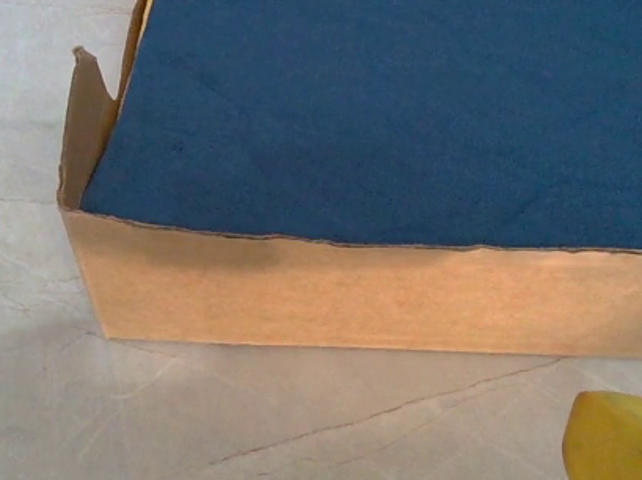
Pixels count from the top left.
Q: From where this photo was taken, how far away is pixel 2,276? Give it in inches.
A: 6.7 in.
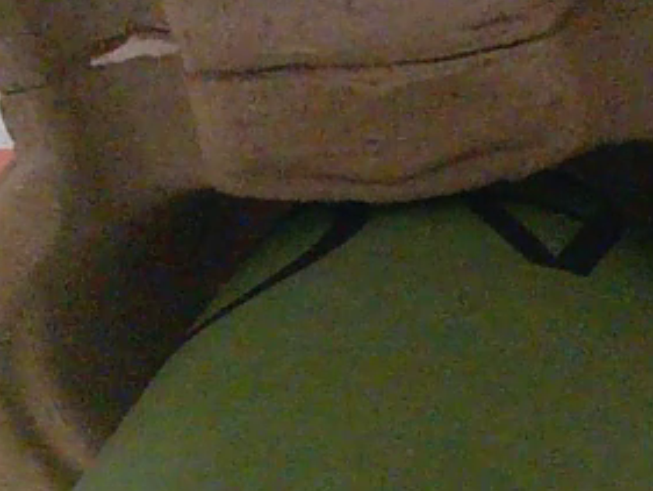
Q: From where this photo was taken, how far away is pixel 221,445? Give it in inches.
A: 2.6 in.
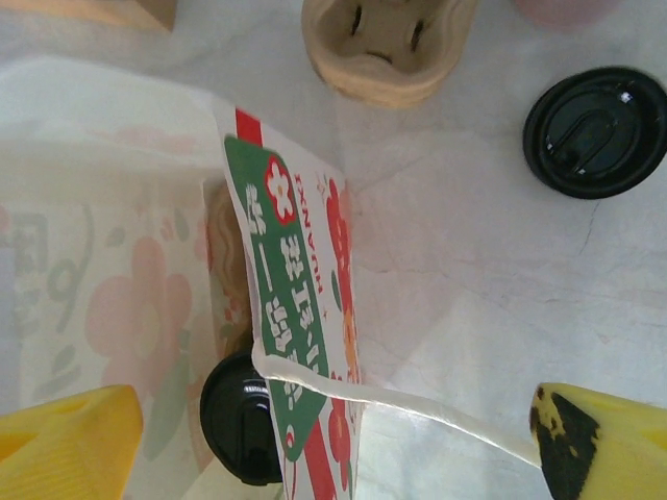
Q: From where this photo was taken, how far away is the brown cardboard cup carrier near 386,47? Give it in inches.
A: 11.8 in.
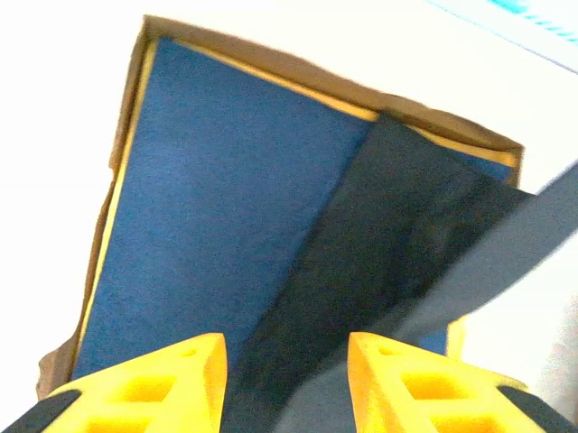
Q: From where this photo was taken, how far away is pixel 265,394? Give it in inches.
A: 6.9 in.
